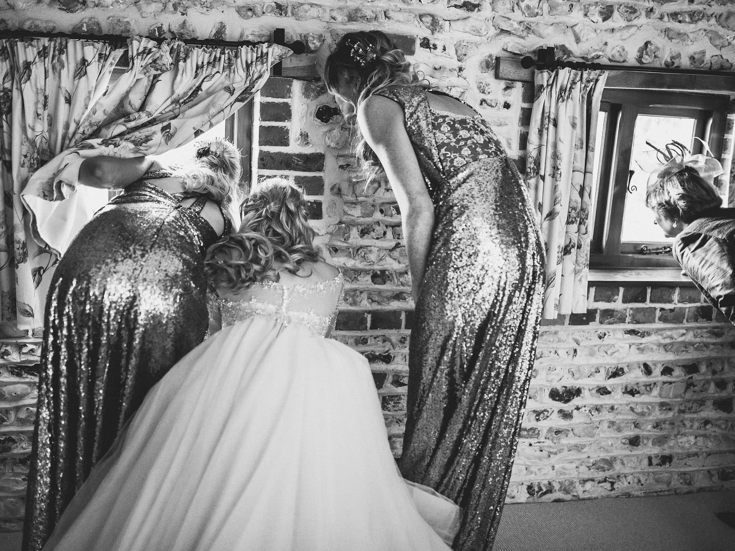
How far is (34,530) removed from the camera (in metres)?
1.82

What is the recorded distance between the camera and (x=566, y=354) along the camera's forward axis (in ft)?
9.33

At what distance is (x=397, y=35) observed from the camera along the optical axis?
2.44 m

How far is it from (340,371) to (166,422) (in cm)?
51

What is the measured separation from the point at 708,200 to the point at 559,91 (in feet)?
2.62

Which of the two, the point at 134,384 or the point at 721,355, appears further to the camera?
the point at 721,355

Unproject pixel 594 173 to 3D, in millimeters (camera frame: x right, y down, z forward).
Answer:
(1126, -507, 2889)

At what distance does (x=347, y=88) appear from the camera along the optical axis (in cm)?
211

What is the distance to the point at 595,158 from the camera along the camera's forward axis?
2.82 meters

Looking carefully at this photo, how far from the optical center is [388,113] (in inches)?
77.1

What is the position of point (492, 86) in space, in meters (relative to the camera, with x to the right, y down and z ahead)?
(0.56, -0.85, 2.58)

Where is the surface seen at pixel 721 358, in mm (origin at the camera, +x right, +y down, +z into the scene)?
(1816, 426, 2998)

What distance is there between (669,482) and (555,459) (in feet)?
2.17

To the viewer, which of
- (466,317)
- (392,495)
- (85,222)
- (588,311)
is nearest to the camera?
(392,495)

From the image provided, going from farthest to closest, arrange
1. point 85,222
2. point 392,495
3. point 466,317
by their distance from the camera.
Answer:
point 85,222 → point 466,317 → point 392,495

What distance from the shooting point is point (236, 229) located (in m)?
2.15

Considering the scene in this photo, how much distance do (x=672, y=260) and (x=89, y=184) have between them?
280 centimetres

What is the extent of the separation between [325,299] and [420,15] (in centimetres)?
137

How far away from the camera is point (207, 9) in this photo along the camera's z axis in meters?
2.30

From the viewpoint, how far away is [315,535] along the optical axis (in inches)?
54.8

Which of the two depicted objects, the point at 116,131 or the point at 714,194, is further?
the point at 714,194

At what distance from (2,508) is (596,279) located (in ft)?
9.34

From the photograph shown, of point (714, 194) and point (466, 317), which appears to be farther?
point (714, 194)
